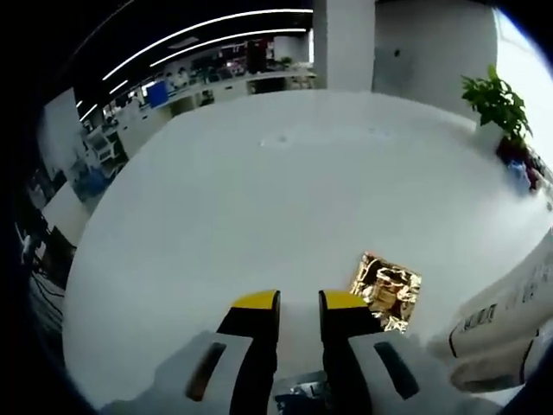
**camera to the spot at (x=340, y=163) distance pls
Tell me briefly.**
Somewhere near 26.6 cm.

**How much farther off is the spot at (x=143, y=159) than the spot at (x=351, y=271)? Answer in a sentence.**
The gap is 20.9 cm.

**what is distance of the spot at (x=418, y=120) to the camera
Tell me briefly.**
Roughly 48.2 cm.

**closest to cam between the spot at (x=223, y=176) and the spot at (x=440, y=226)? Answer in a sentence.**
The spot at (x=440, y=226) is closer.

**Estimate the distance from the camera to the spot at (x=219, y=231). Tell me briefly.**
18.9 cm.

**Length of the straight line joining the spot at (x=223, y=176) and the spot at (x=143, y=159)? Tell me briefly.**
Straight line: 33.7 cm.

